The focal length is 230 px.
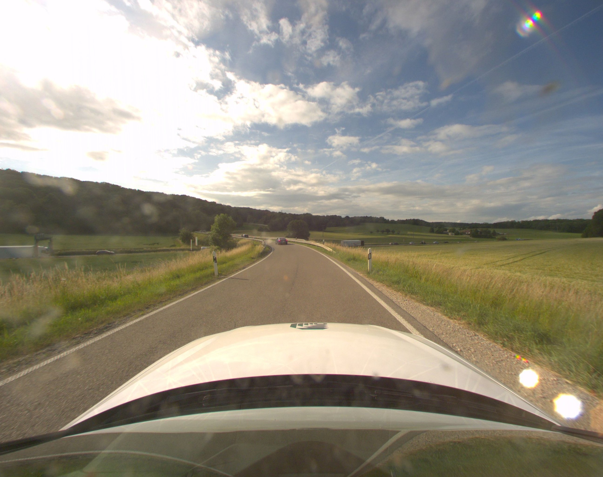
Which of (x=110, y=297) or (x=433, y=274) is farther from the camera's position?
(x=433, y=274)

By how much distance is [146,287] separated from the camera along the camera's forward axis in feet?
23.3

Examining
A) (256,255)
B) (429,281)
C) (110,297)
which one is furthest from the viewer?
(256,255)

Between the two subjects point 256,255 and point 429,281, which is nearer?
point 429,281

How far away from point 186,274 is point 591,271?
2922cm

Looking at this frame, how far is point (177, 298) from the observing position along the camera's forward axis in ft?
20.2

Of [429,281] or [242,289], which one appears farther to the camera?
[429,281]

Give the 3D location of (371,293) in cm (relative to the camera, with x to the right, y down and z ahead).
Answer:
(170, 145, 584)

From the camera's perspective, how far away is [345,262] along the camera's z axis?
13095 millimetres

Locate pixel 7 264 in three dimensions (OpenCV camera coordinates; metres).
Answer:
(-63.14, 5.62, 47.78)

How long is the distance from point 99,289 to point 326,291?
6.20m

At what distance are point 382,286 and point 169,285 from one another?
6689 millimetres

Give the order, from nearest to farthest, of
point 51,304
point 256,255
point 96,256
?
1. point 51,304
2. point 256,255
3. point 96,256

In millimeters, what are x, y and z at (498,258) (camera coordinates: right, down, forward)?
(30531, 3328, 35645)

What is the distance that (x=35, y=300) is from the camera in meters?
4.95

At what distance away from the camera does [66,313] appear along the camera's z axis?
15.2 ft

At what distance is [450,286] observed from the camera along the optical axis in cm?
685

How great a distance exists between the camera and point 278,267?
12115mm

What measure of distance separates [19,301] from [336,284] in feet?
23.3

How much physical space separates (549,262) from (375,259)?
96.3 feet

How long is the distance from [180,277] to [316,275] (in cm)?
568

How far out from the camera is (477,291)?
591cm

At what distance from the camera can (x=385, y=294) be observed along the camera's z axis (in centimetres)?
583
